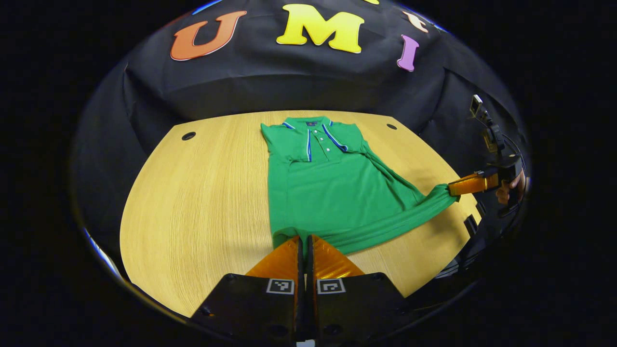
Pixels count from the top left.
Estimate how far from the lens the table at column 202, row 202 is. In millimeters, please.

224mm.

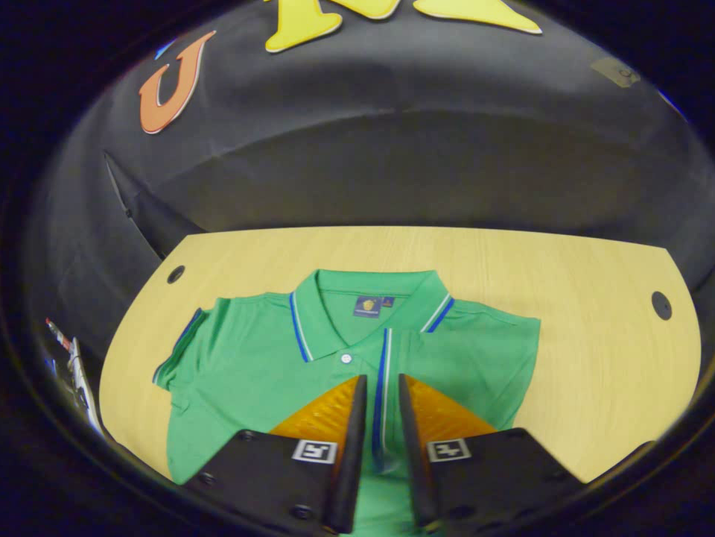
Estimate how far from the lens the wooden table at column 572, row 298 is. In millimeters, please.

188mm.

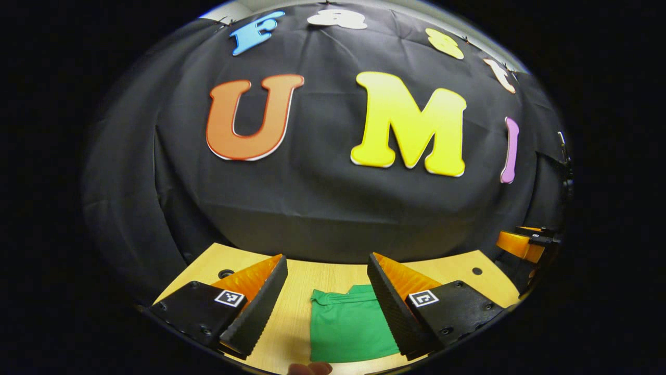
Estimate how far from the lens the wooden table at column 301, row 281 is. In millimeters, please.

372mm.

